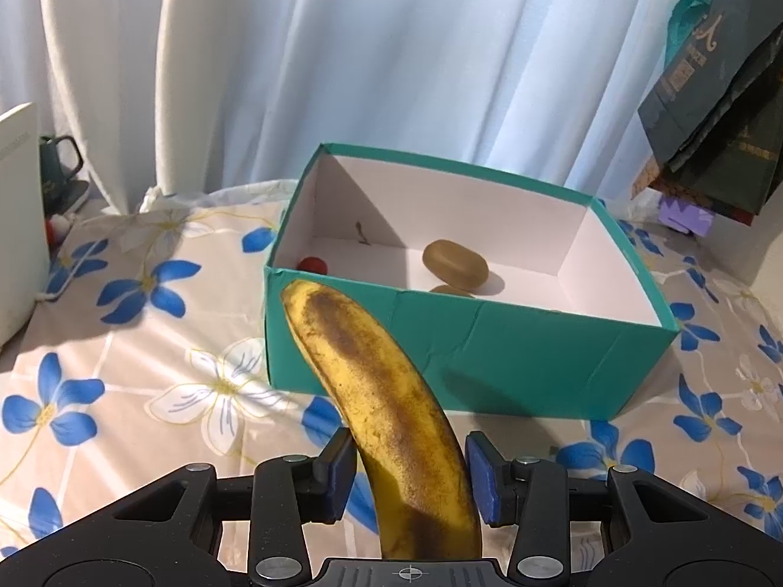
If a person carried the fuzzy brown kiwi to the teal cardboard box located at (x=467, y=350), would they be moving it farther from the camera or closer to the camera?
closer
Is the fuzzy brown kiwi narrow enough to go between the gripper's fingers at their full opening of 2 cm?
No.
